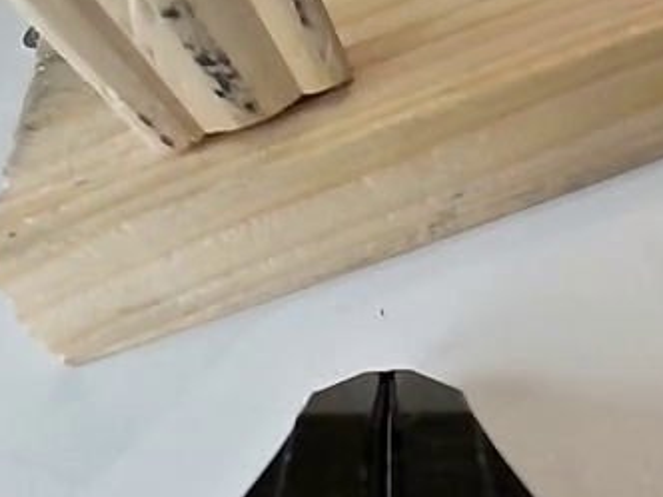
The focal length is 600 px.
1. How far is the spot at pixel [624, 290] located from the spot at pixel [464, 298], in centimeters? Digits only.
3.1
2. Is the spot at pixel [624, 290] in excess of 5 cm from the lens? (yes/no)
yes
3. How far is the spot at pixel [306, 348] from where the picture was taken, in centimeters? Digits only.
12.4
4. Work out how far the spot at pixel [596, 420] is from the camera's viewpoint. Report lengths in centimeters. Digits only.
9.7
5. does the spot at pixel [254, 392] sit further than 5 cm away from the lens
(yes/no)
yes
6. Give me the range from the camera to the spot at pixel [464, 298]. Report lengths in centimeters. Digits only.
12.3
7. Does the spot at pixel [612, 30] sit beyond the 9 cm mark from the camera? (yes/no)
yes
8. does the spot at pixel [260, 172] sit further than 6 cm away from the lens
(yes/no)
yes
